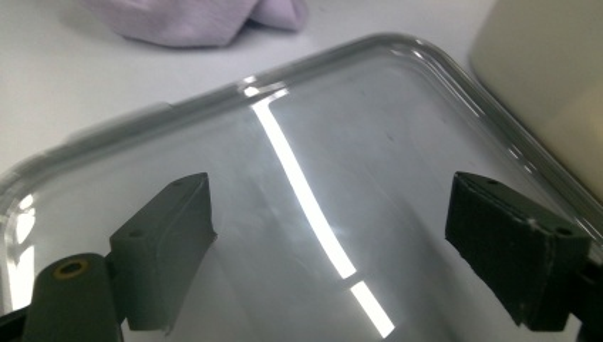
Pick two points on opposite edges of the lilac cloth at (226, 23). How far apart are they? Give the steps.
Physical size ≈ 9.8 cm
Endpoints: (105, 23), (303, 23)
Size in the image = 303 - 105 = 198 px
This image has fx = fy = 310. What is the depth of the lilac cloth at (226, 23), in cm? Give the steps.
Distance from the camera = focal length * physical size / size in the image = 310 * 9.8 / 198 = 15.3 cm
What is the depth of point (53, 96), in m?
0.135
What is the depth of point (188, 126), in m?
0.127
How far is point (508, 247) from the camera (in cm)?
6.8
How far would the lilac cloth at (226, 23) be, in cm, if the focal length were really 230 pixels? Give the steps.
Distance from the camera = focal length * physical size / size in the image = 230 * 9.8 / 198 = 11.4 cm
